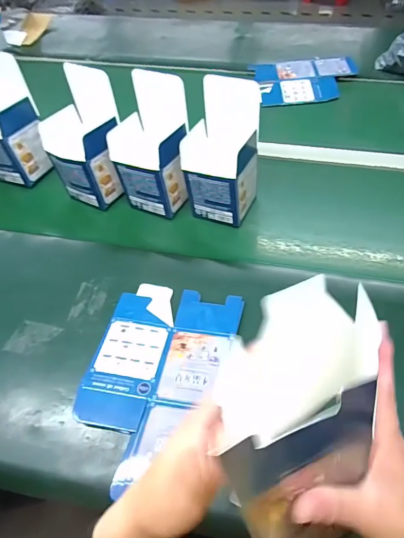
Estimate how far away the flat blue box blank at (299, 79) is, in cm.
78.5
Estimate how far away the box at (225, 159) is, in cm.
52.3
